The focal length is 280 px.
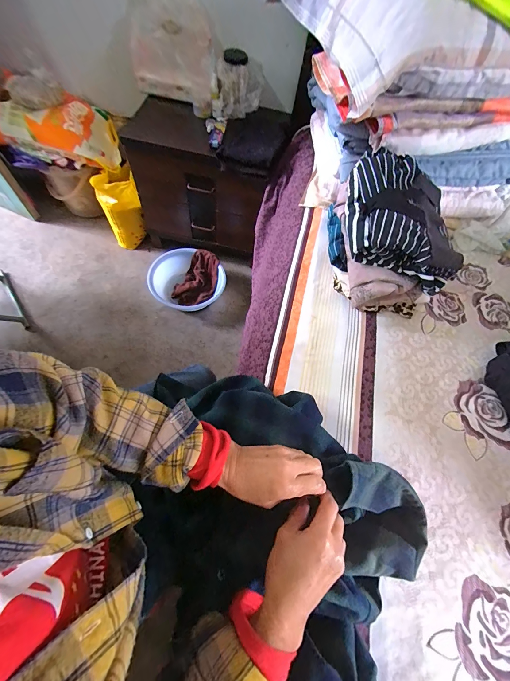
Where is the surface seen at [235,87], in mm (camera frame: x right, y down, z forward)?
(-69, -900, 982)

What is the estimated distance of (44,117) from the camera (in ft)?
3.89

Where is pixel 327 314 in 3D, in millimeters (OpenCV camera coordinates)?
(168, -61, 636)

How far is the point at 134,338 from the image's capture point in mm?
1250

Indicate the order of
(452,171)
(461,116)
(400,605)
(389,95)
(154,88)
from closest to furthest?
(400,605) → (389,95) → (461,116) → (452,171) → (154,88)

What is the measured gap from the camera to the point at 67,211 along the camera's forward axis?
153.4cm

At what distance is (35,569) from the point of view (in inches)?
9.01

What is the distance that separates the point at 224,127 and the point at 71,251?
1.01 metres

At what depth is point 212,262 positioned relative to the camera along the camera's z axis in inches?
53.34

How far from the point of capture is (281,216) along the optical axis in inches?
34.24

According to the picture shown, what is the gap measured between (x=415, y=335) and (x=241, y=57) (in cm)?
109.5

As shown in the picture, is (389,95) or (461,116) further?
(461,116)

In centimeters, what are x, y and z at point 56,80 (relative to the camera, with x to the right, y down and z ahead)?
(-86.5, -112.8, 120.0)

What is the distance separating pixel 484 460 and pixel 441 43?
0.74m

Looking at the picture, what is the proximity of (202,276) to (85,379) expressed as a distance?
3.642 feet

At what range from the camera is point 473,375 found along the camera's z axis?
1.988 ft

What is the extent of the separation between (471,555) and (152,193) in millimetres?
1493

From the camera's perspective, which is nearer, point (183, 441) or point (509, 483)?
point (183, 441)

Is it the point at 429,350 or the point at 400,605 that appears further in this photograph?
the point at 429,350

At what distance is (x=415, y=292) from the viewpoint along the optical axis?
23.64 inches

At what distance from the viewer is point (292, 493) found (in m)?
0.31

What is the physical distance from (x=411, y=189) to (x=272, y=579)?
0.71 metres

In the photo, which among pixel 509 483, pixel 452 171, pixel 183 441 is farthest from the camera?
pixel 452 171
